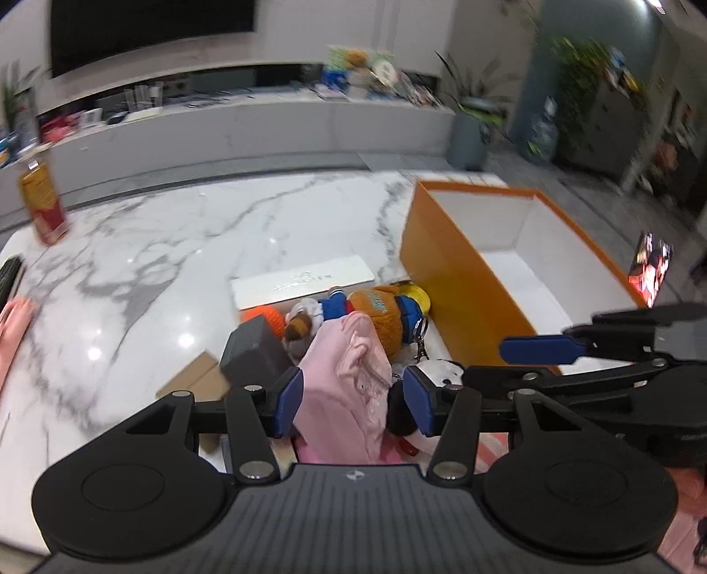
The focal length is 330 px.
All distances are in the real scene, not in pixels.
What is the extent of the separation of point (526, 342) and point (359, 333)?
0.391 feet

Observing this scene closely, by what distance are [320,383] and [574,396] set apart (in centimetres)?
13.7

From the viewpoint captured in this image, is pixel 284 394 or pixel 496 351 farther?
pixel 496 351

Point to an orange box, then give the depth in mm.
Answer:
(446, 274), 344 mm

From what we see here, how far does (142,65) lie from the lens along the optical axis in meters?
1.196

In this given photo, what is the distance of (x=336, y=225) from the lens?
50.3 cm

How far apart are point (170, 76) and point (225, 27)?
42.2 cm

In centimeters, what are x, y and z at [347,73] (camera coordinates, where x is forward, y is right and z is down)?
(161.0, -4.1, -128.7)

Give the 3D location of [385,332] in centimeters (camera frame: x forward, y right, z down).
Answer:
(30.6, 2.9, 3.5)

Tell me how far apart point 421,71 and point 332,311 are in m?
2.129

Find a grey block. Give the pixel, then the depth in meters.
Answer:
(253, 353), 0.206 meters

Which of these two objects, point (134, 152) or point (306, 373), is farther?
point (134, 152)

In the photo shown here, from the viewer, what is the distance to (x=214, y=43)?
1.286 meters

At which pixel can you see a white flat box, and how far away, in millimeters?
(305, 281), 363 millimeters

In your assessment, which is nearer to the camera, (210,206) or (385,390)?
(385,390)

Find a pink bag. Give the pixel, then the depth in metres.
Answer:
(349,375), 0.208 metres

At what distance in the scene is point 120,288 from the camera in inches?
14.09

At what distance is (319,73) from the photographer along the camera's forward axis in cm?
167.9

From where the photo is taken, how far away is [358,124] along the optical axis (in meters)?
1.702

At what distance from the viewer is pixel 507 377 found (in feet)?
0.505

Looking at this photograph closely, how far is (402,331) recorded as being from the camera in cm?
31.5
